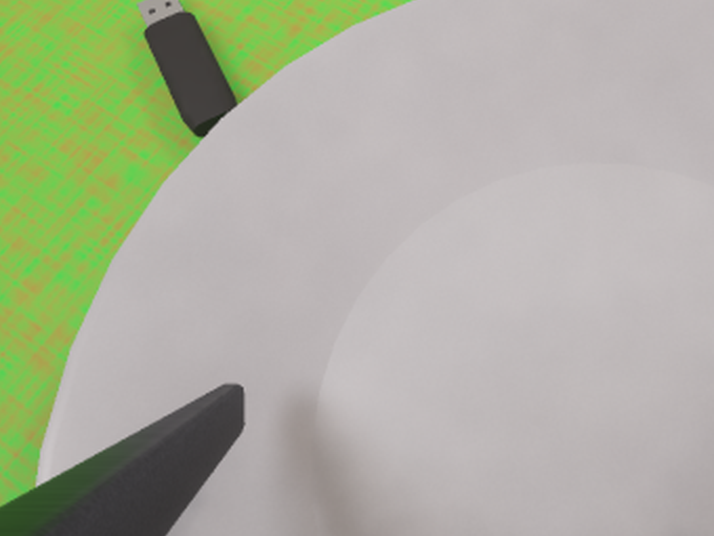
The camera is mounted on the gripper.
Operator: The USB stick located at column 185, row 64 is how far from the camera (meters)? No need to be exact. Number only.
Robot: 0.21
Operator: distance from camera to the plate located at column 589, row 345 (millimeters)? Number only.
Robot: 166
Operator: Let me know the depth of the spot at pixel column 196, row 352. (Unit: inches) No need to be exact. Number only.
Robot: 7
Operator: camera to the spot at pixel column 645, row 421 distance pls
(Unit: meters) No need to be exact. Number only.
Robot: 0.16
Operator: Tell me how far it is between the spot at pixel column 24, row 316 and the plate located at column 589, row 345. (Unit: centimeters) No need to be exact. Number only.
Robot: 15
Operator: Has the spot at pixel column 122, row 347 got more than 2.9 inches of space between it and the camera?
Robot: Yes.
